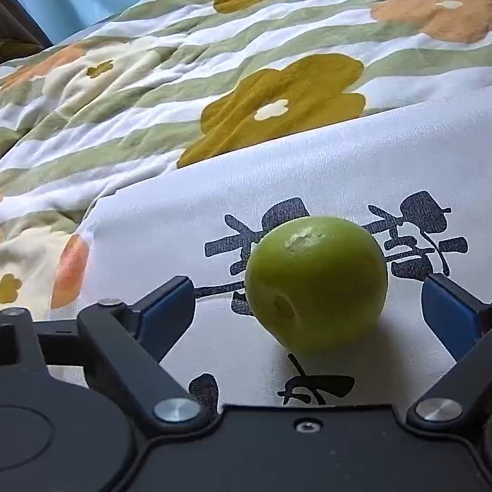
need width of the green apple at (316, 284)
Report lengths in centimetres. 5.3 centimetres
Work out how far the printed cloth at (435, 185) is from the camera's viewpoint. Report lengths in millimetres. 224 millimetres
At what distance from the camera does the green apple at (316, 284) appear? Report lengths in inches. 5.8 inches
